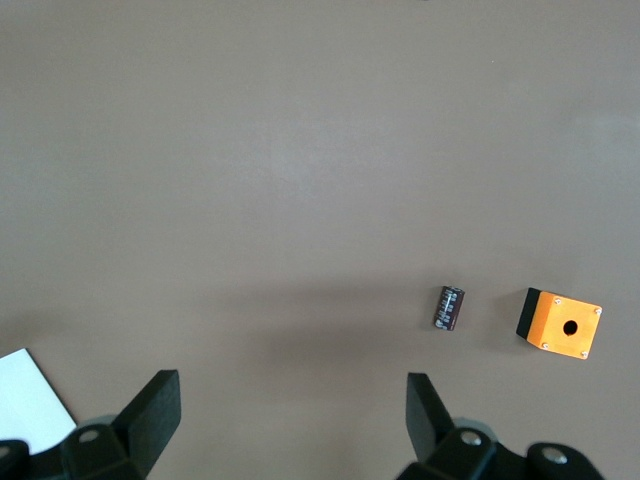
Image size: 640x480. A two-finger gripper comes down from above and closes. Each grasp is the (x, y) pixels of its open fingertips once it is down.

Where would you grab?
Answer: [[427, 305], [465, 310]]

